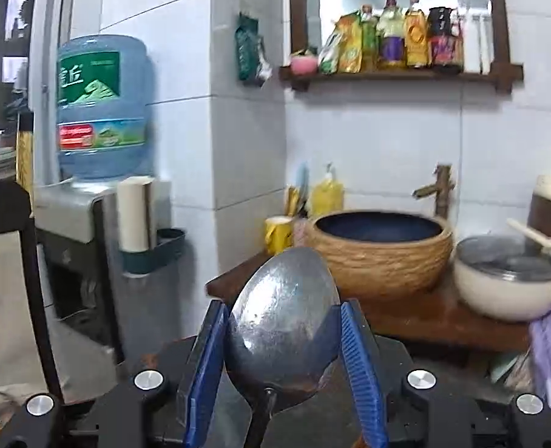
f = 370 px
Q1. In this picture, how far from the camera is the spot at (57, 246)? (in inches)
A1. 35.9 inches

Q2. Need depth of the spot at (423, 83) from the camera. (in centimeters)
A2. 101.9 centimeters

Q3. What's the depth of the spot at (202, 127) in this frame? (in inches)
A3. 37.1 inches

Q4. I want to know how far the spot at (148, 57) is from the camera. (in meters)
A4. 0.977 meters

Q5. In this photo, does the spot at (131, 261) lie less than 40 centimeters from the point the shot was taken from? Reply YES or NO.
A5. NO

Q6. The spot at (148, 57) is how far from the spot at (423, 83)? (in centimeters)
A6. 83.0 centimeters

